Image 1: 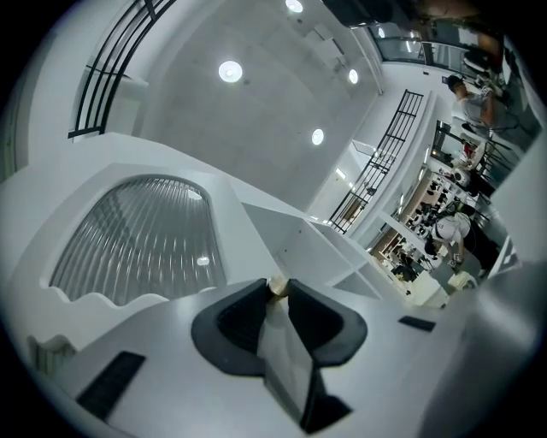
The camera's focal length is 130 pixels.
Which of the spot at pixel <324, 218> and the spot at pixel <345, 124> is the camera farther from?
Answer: the spot at pixel <324, 218>
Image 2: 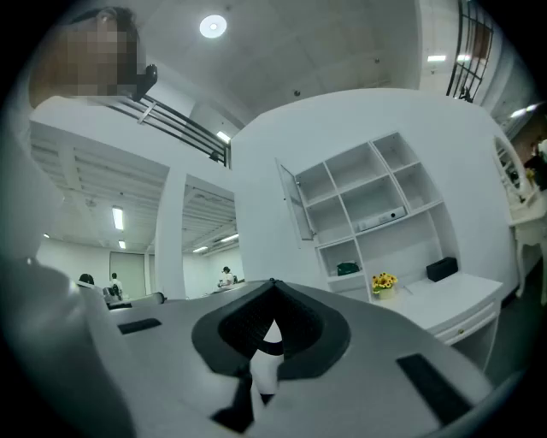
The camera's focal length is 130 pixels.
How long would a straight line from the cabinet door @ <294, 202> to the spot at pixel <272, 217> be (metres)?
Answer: 0.66 metres
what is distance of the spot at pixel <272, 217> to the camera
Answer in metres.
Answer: 1.47 metres
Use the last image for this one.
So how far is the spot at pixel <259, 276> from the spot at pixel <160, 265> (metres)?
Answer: 1.01 metres
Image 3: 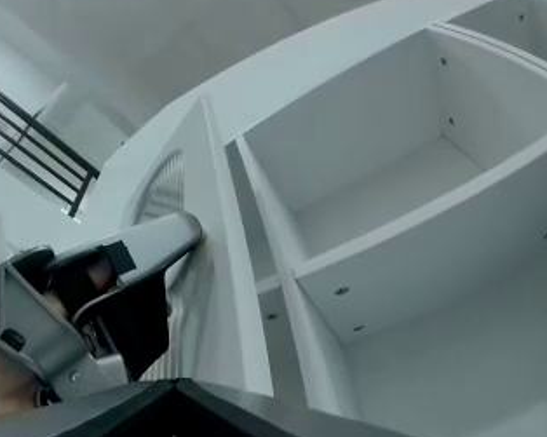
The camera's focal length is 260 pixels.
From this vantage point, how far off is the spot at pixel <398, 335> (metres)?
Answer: 0.39 metres
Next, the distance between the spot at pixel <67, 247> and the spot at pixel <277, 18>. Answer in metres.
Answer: 4.46 metres
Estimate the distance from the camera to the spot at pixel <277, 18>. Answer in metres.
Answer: 3.86 metres
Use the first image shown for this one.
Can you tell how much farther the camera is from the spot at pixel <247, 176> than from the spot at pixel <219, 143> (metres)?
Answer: 1.18 metres
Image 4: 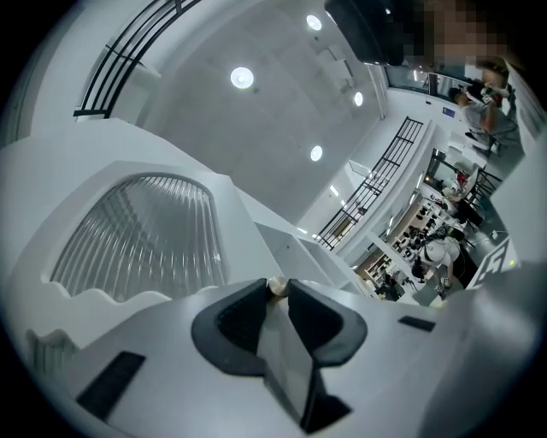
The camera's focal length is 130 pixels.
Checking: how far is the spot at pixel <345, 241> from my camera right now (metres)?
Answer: 4.15 metres
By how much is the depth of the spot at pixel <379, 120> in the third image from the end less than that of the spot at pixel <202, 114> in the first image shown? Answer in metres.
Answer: 1.87 metres
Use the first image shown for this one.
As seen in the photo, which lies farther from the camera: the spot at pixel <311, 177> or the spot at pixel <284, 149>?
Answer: the spot at pixel <311, 177>
